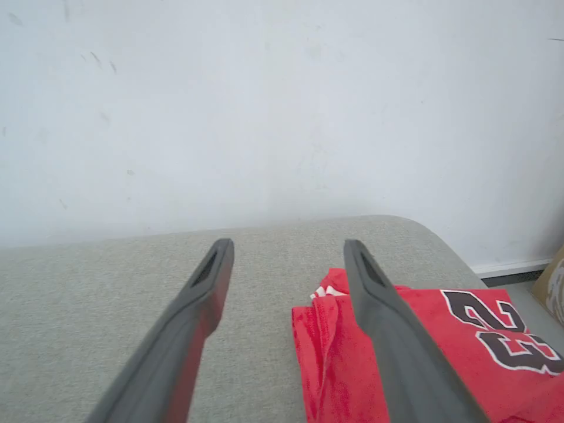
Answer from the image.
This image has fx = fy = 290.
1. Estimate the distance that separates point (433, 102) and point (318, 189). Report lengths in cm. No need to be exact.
24 centimetres.
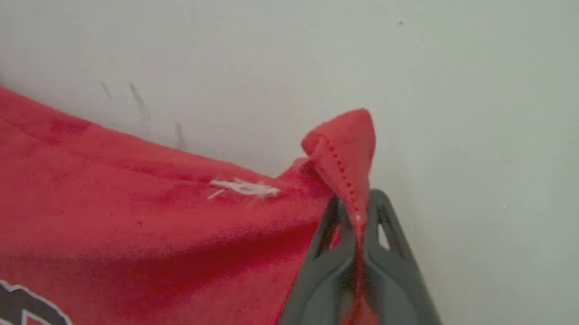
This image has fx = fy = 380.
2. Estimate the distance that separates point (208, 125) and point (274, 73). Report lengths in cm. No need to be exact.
4 centimetres.
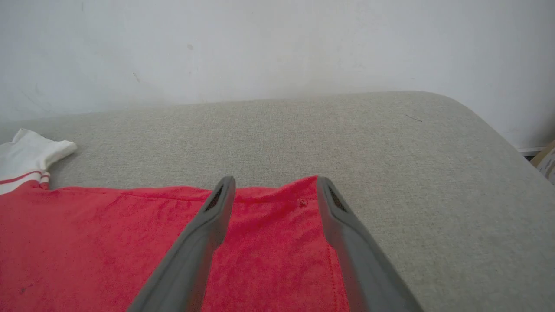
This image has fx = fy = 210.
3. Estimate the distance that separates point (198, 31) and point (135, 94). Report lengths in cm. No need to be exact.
19 centimetres.
